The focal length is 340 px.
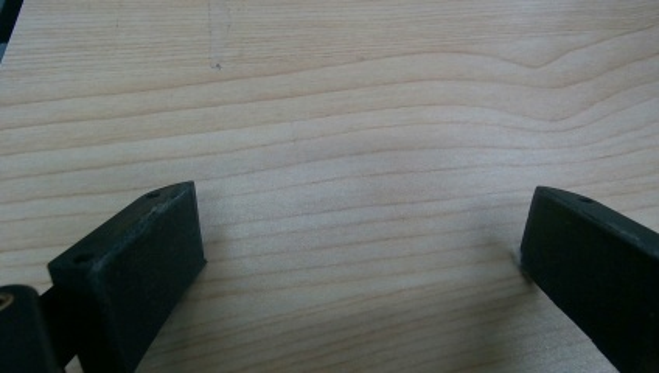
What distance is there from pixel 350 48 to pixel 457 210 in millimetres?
74

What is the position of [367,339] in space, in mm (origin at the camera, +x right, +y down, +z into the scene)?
(10, 40, 88)

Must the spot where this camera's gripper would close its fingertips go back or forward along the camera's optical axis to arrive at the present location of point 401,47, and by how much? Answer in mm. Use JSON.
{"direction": "forward", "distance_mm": 19}

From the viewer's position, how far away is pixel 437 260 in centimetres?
9.7

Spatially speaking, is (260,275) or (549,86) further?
(549,86)

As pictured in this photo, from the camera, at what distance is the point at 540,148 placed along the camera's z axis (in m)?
0.113

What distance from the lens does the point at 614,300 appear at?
6.5cm

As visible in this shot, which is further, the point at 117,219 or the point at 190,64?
the point at 190,64

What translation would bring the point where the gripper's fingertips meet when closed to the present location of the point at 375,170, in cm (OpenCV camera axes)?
(0.5, -1.3, -0.4)

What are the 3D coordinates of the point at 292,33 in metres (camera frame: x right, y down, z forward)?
(-0.015, -0.061, 0.135)

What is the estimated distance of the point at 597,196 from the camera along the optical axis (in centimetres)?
10.6

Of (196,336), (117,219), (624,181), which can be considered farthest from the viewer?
(624,181)

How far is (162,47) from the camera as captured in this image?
0.428 feet

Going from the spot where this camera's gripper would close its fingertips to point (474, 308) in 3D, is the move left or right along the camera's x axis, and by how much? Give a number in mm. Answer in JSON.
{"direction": "right", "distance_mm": 30}

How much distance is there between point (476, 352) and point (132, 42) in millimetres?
158

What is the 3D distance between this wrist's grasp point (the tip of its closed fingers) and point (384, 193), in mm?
12

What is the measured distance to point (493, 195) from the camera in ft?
0.348

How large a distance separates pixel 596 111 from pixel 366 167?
0.087 meters

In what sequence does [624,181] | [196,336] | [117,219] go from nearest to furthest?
[117,219] < [196,336] < [624,181]

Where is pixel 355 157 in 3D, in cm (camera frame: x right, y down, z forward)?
(0.8, -1.0, 11.1)

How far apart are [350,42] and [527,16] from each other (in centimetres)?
7.6

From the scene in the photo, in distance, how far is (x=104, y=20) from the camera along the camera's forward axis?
0.136 metres

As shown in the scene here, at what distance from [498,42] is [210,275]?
136mm

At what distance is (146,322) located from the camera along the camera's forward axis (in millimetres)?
65

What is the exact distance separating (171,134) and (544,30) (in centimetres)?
15.1

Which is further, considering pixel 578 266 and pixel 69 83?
pixel 69 83

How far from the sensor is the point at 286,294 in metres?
0.092
